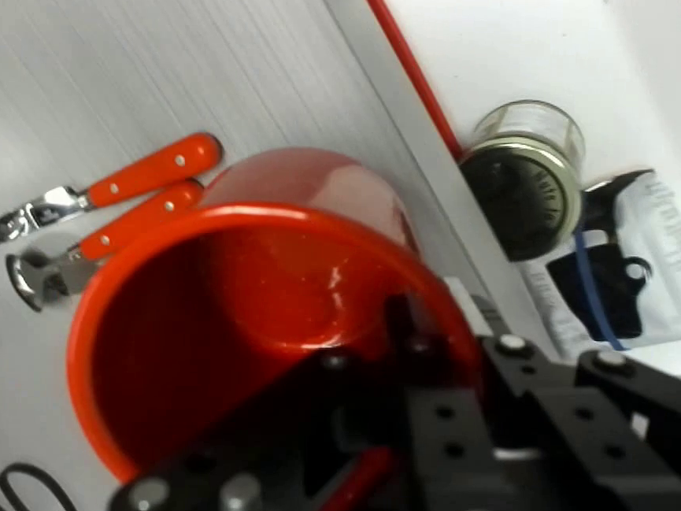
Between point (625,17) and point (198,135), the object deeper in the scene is point (625,17).
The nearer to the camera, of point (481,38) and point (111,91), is point (111,91).
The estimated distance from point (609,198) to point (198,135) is 9 in.
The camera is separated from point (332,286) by 8 in.
